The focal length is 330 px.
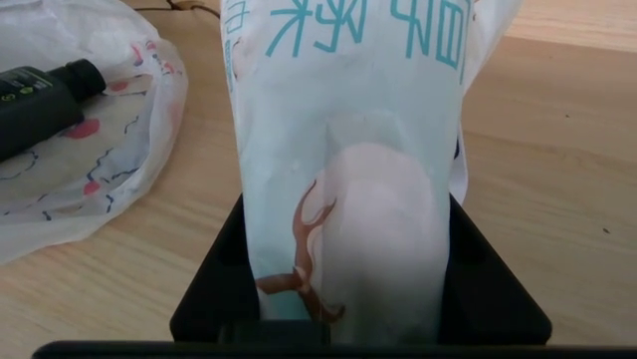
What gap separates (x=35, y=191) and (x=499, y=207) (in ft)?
0.970

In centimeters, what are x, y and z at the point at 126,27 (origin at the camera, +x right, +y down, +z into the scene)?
(-17.7, -14.4, 29.9)

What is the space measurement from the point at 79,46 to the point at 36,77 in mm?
70

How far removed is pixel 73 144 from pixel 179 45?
0.498 ft

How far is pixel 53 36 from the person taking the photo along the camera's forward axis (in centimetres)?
28.8

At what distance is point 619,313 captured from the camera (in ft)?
0.545

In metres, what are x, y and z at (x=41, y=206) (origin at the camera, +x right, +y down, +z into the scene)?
(-0.162, 0.014, 0.189)

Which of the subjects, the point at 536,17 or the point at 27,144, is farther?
the point at 536,17

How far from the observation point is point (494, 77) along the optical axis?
11.41 inches

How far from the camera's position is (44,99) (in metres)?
0.236

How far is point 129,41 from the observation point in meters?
0.296

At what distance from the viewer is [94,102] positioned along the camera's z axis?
10.98 inches

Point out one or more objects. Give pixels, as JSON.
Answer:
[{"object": "pack", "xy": [348, 150]}]

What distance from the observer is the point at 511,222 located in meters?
0.201

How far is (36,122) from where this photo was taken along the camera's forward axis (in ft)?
0.765

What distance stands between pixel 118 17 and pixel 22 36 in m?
0.081

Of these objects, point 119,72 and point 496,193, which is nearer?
point 496,193
